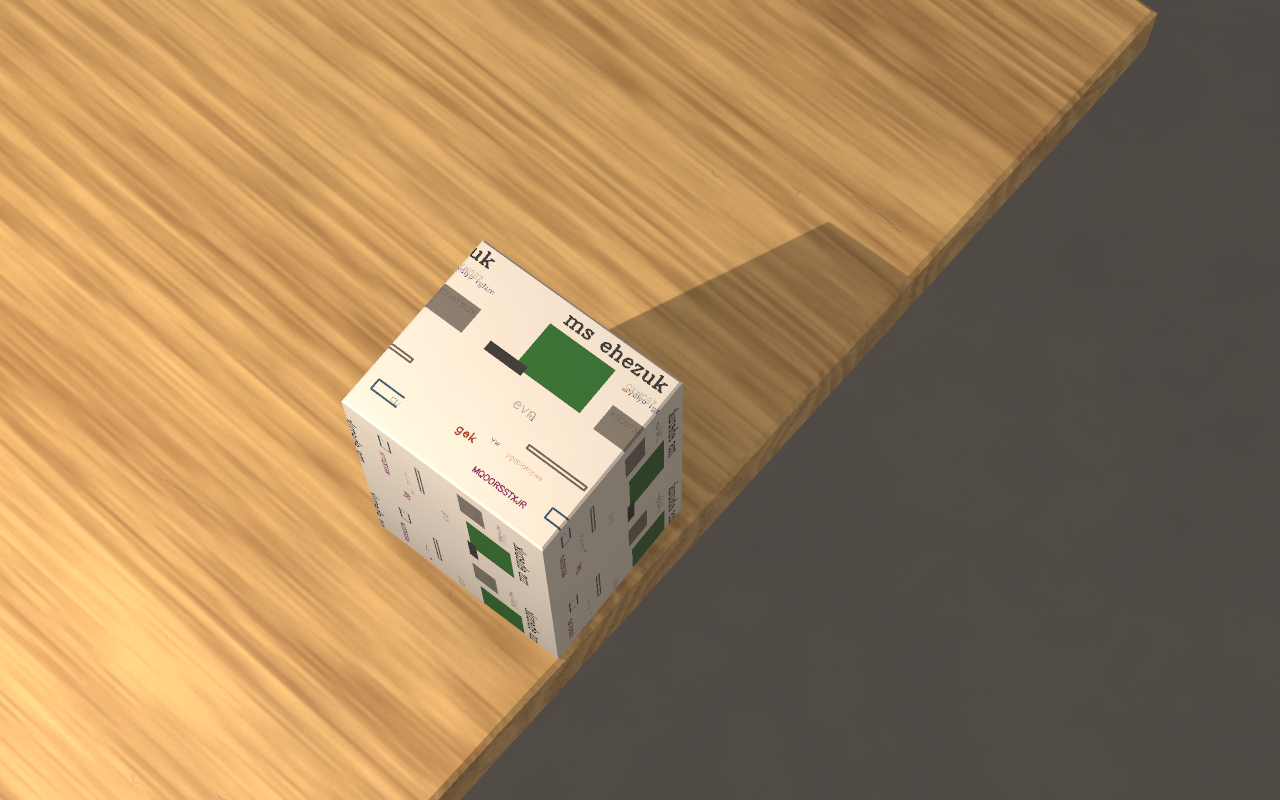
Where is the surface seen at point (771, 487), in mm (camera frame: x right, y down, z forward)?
(84, 56, 1672)

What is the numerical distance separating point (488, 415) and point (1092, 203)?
103.5 cm

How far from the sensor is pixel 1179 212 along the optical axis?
1740mm

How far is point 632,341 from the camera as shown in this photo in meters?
0.91

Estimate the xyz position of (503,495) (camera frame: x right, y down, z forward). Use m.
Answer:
(-0.040, 0.028, 0.767)

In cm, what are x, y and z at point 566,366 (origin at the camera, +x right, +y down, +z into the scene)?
(-2.2, -1.0, 78.2)

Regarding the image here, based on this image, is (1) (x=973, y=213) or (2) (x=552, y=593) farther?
(1) (x=973, y=213)

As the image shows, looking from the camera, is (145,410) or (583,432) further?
(145,410)

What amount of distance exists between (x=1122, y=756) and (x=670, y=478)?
835 mm

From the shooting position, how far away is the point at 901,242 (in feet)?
3.03

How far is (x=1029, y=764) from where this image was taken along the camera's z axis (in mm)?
1605

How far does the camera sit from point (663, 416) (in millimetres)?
786

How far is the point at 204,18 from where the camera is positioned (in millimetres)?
959

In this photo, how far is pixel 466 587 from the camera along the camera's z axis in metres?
0.87

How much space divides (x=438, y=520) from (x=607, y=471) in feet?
0.25

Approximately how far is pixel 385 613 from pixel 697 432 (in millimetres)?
123

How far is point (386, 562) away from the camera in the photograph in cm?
88.2

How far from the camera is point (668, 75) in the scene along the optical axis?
3.111ft

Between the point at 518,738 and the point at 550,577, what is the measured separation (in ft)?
2.76

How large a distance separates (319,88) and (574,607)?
229mm
